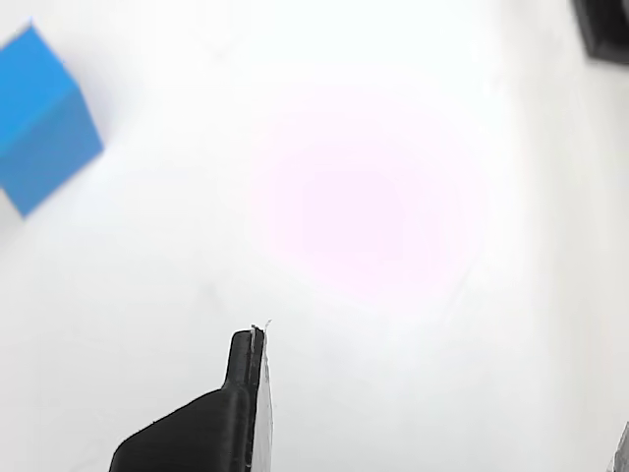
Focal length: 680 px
1. How far off is the surface at [578, 92] from whoever took this picture in cm? Reply in plain English.
From where the picture was taken, the surface at [578, 92] is about 30.6cm away.
2. How far does the camera sit from the surface at [557, 373] in cm? Reply in plain English.
The depth of the surface at [557, 373] is 25.4cm.
3. Report the point-to-point distance between the surface at [557, 373] and the surface at [576, 104]. In cm, please. Reply in plain English.
Straight-line distance, the surface at [557, 373] to the surface at [576, 104]: 13.2cm.
4. How far away from the viewer does the surface at [413, 25] sit in cm? Reply in plain English.
The z-distance from the camera to the surface at [413, 25] is 31.2cm.
5. Does the surface at [576, 104] lie farther from the camera than the surface at [539, 445]? Answer yes or no.
Yes
6. Guess how far the surface at [302, 121] is from the lens. In cm, please. Reply in plain English.
Judging by eye, the surface at [302, 121] is 28.5cm from the camera.
